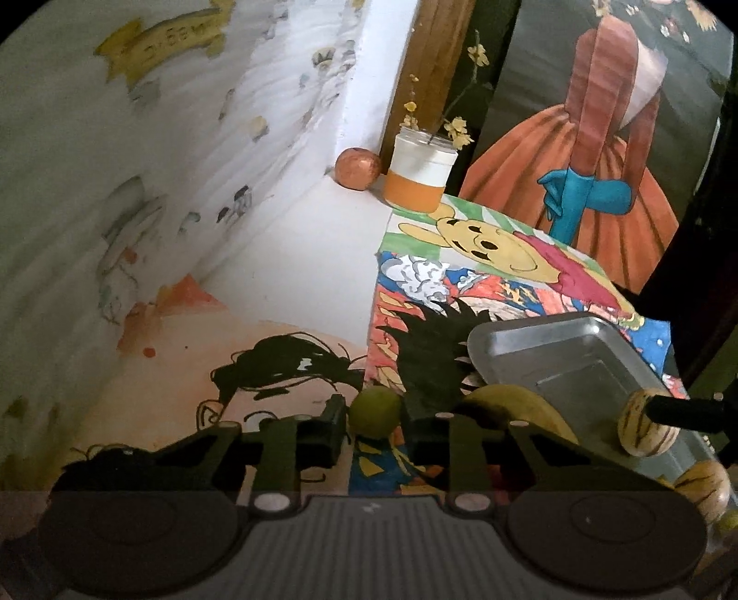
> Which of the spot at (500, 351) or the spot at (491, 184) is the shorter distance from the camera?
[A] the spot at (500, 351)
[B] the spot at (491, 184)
[A]
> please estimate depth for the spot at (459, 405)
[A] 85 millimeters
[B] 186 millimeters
[B]
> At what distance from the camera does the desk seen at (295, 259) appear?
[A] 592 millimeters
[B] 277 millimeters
[B]
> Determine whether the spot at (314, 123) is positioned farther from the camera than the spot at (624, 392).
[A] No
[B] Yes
[B]
